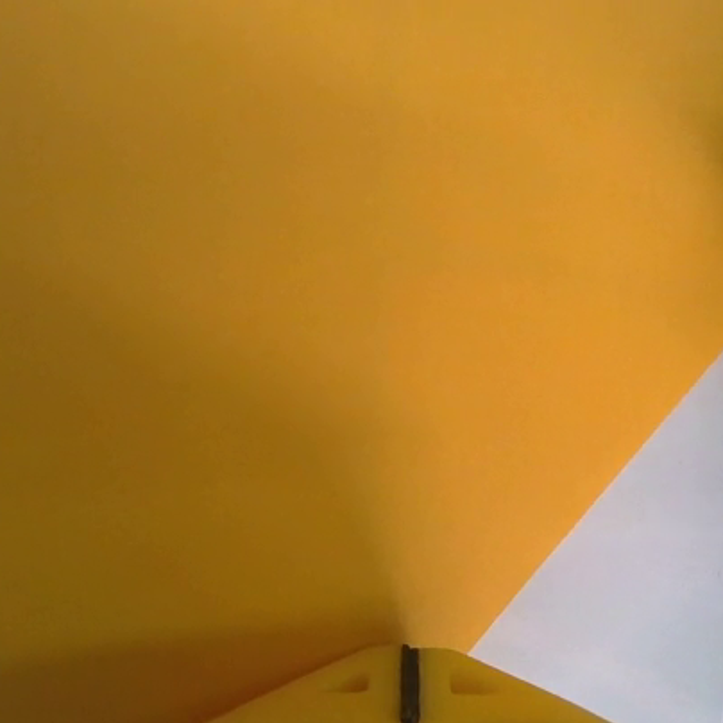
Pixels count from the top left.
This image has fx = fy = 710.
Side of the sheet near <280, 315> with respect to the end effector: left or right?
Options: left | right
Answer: left
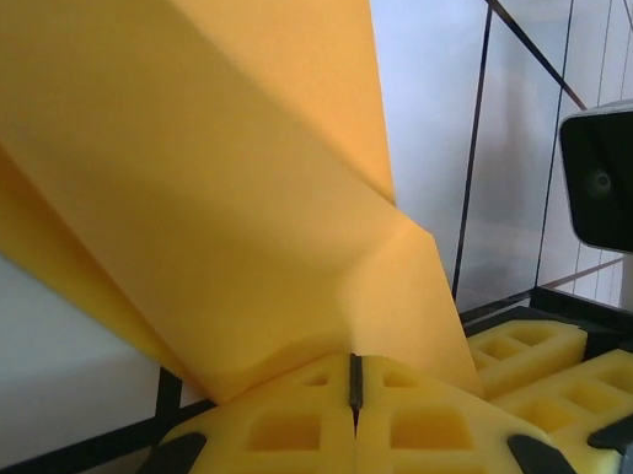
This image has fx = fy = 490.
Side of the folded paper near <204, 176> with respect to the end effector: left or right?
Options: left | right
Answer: left
